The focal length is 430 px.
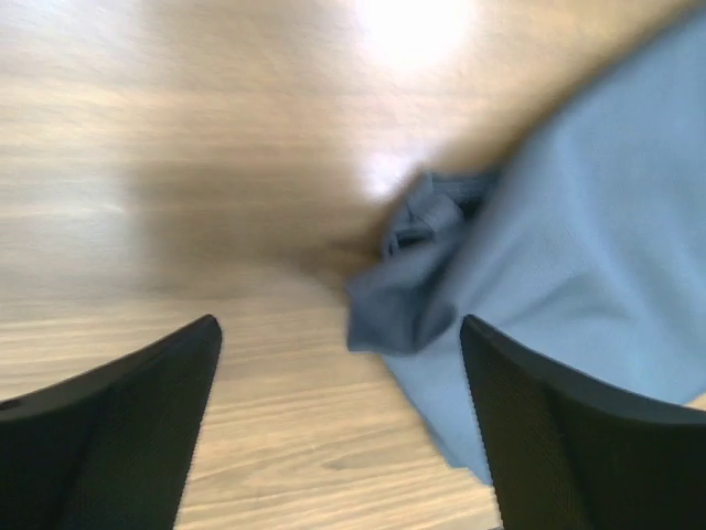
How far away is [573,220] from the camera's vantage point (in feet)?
0.543

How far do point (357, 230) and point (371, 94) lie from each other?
0.051 meters

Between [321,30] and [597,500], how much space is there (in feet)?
0.458

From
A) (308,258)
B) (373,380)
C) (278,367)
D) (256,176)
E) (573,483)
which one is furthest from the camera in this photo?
(373,380)

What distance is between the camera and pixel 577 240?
0.554 ft

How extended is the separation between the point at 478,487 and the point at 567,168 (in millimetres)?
228

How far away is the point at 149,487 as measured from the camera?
10.0 centimetres

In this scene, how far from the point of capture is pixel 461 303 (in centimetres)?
16.4

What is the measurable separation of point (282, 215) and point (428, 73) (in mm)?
72

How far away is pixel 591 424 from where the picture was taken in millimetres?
68

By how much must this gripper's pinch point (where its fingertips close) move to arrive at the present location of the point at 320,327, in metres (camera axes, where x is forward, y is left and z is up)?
(0.041, 0.009, -0.006)

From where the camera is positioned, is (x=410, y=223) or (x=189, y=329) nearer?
(x=189, y=329)

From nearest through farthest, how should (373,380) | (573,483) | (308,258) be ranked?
1. (573,483)
2. (308,258)
3. (373,380)

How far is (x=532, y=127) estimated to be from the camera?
0.172m

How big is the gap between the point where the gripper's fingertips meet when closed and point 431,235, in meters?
0.050

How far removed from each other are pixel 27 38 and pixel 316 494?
240 mm

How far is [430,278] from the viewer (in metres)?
0.164

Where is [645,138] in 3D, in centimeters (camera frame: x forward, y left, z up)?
(17.0, -11.6, 5.3)

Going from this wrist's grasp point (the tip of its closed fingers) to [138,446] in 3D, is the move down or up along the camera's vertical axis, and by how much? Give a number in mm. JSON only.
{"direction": "down", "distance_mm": 20}

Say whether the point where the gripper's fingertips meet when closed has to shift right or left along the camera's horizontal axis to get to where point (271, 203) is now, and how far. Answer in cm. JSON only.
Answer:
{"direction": "left", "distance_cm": 2.4}

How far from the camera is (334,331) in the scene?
0.635ft

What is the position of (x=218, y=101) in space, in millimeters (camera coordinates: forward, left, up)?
(137, 44, 54)

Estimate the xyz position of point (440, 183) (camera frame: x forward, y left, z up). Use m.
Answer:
(0.170, -0.033, 0.034)

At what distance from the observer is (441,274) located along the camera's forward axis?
164 millimetres

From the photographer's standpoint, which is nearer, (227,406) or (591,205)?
(591,205)

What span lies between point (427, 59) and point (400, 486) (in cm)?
23.8

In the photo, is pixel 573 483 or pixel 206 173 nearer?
pixel 573 483
